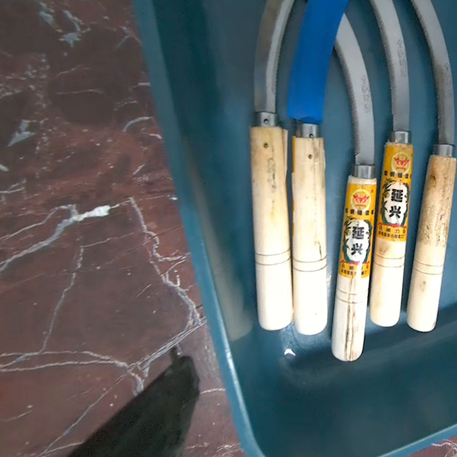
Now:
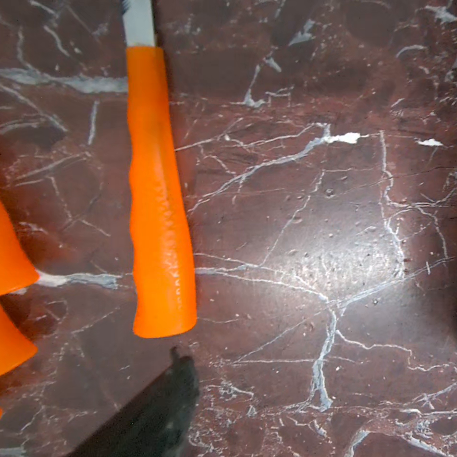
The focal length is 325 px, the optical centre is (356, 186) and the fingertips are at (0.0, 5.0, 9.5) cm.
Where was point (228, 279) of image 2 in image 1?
[9, 374]
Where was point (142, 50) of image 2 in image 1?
out of view
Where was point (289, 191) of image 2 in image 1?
[51, 275]
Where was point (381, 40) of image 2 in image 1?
[104, 121]
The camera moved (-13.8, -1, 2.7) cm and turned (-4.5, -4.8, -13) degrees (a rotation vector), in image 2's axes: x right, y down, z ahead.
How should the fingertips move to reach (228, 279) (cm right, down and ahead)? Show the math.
Same point in image 1: (9, 374)
Lens distortion: small
Without the rotation = (9, 374) rotated by (4.5, 4.8, 13) degrees = (45, 259)
Parallax in x = 45 − 228 = -183 px
Pixels from centre = 45 − 356 = -311 px
Depth = (focal length × move right − pixels from centre × move ahead) / parallax = (325 × (-13.8) − (-311) × 2.7) / (-183) = (-4485 − (-839.7)) / (-183) = -3645.3 / (-183) = 19.9 cm
Right of the camera ≈ -7.8 cm
Down from the camera ≈ 5.4 cm
Offset = (right, down, depth) − fingertips = (-7.8, 5.4, 19.9) − (0.0, 5.0, 9.5) = (-7.8, 0.4, 10.4) cm
Between the fingers? no
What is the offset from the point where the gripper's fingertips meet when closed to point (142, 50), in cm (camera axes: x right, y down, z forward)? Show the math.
Same point in image 1: out of view, so can't triangulate
Estimated depth ≈ 15.6 cm
Right of the camera ≈ -10.3 cm
Down from the camera ≈ -6.1 cm
Offset = (right, down, depth) − fingertips = (-10.3, -6.1, 15.6) − (0.0, 5.0, 9.5) = (-10.3, -11.1, 6.1) cm
Between the fingers? no
